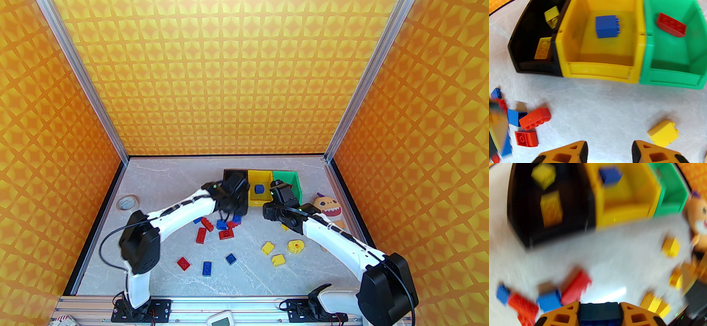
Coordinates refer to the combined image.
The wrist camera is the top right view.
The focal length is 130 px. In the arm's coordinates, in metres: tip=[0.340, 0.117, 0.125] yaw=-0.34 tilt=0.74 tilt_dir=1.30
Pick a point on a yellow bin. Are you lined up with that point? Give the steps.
Yellow bin: pixel (600, 70)
Where the gripper would land, going straight down: (612, 126)
Offset right in the image ≈ -0.016 m
Offset up in the image ≈ 0.085 m
Image right, in the arm's axes = (cos(yaw), sin(yaw)) = (cos(-0.34), sin(-0.34)) = (0.943, -0.333)
Image up, in the arm's axes = (-sin(yaw), cos(yaw)) = (0.333, 0.943)
Move = offset right × image right + offset up × image up = -0.016 × (0.943, -0.333) + 0.085 × (0.333, 0.943) = (0.013, 0.085) m
Goal = tip + move = (0.340, 0.117) + (0.013, 0.085) = (0.353, 0.202) m
Distance to move = √(0.013² + 0.085²) = 0.086 m
Lined up (within 0.02 m)? 0.086 ≥ 0.02, so no
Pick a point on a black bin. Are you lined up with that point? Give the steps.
Black bin: pixel (534, 67)
Where the gripper would land, going straight down: (612, 126)
Offset right in the image ≈ -0.137 m
Offset up in the image ≈ 0.098 m
Image right, in the arm's axes = (cos(yaw), sin(yaw)) = (cos(-0.34), sin(-0.34)) = (0.943, -0.333)
Image up, in the arm's axes = (-sin(yaw), cos(yaw)) = (0.333, 0.943)
Move = offset right × image right + offset up × image up = -0.137 × (0.943, -0.333) + 0.098 × (0.333, 0.943) = (-0.097, 0.138) m
Goal = tip + move = (0.340, 0.117) + (-0.097, 0.138) = (0.243, 0.255) m
Distance to move = √((-0.097)² + 0.138²) = 0.169 m
Lined up (within 0.02 m)? 0.169 ≥ 0.02, so no
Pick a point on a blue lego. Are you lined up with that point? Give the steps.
Blue lego: pixel (607, 25)
Where the gripper would land, going straight down: (612, 126)
Offset right in the image ≈ -0.006 m
Offset up in the image ≈ 0.169 m
Image right, in the arm's axes = (cos(yaw), sin(yaw)) = (cos(-0.34), sin(-0.34)) = (0.943, -0.333)
Image up, in the arm's axes = (-sin(yaw), cos(yaw)) = (0.333, 0.943)
Move = offset right × image right + offset up × image up = -0.006 × (0.943, -0.333) + 0.169 × (0.333, 0.943) = (0.051, 0.161) m
Goal = tip + move = (0.340, 0.117) + (0.051, 0.161) = (0.391, 0.278) m
Distance to move = √(0.051² + 0.161²) = 0.169 m
Lined up (within 0.02 m)? 0.169 ≥ 0.02, so no
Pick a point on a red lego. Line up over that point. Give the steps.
Red lego: pixel (671, 25)
Where the gripper would land, going straight down: (612, 126)
Offset right in the image ≈ 0.121 m
Offset up in the image ≈ 0.183 m
Image right, in the arm's axes = (cos(yaw), sin(yaw)) = (cos(-0.34), sin(-0.34)) = (0.943, -0.333)
Image up, in the arm's axes = (-sin(yaw), cos(yaw)) = (0.333, 0.943)
Move = offset right × image right + offset up × image up = 0.121 × (0.943, -0.333) + 0.183 × (0.333, 0.943) = (0.175, 0.132) m
Goal = tip + move = (0.340, 0.117) + (0.175, 0.132) = (0.515, 0.249) m
Distance to move = √(0.175² + 0.132²) = 0.219 m
Lined up to begin with (within 0.02 m)? 0.219 ≥ 0.02, so no
